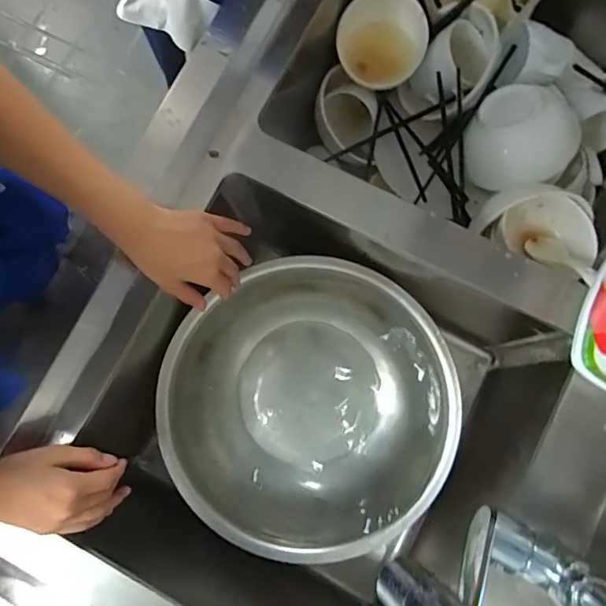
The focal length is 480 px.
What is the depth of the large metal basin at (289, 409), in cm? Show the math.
Edge pixels: (308, 255), (308, 565)
Real size ≈ 40.4 cm
Size in the image = 565 − 255 = 310 px
Distance = focal length × real size / size in the image = 480 × 40.4 / 310 = 62.6 cm
